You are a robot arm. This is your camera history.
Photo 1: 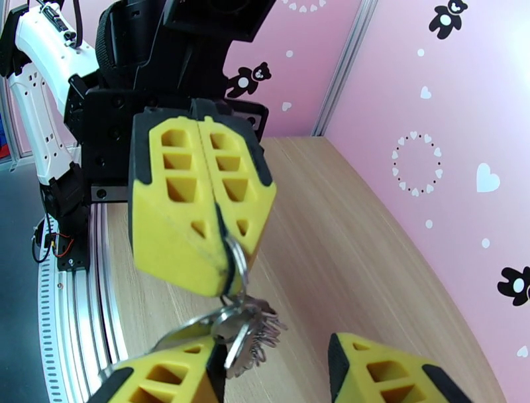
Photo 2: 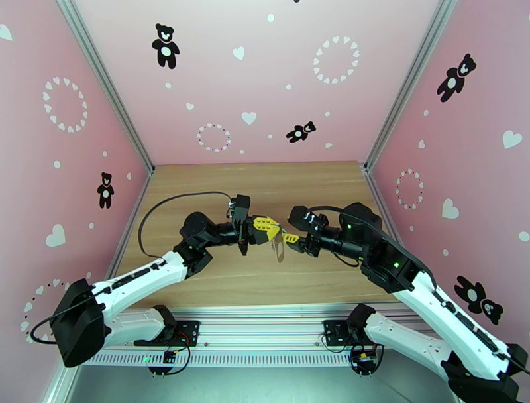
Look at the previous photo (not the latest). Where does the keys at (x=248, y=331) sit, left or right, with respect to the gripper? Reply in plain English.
The side of the gripper that the keys at (x=248, y=331) is on is the left.
